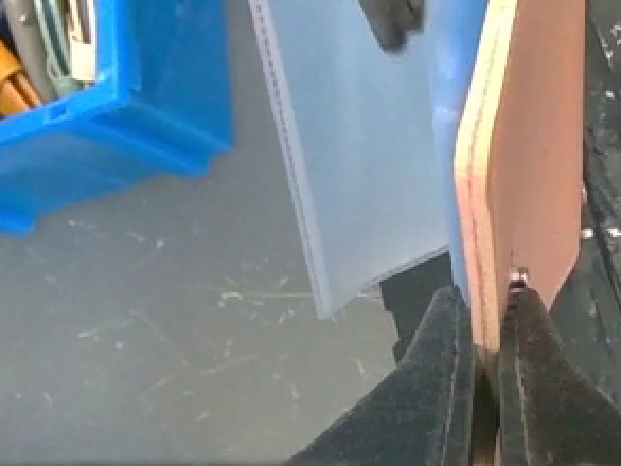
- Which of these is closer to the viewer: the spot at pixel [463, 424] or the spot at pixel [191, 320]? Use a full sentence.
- Checking the spot at pixel [463, 424] against the spot at pixel [191, 320], the one with less depth is the spot at pixel [463, 424].
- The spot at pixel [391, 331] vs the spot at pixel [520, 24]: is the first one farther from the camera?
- yes
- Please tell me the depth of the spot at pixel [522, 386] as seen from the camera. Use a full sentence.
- The estimated depth of the spot at pixel [522, 386] from the camera is 3.9 inches.
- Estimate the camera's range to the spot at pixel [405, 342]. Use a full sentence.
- The depth of the spot at pixel [405, 342] is 18.8 inches.
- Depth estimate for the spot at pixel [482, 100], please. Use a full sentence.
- By my estimate, the spot at pixel [482, 100] is 4.0 inches from the camera.
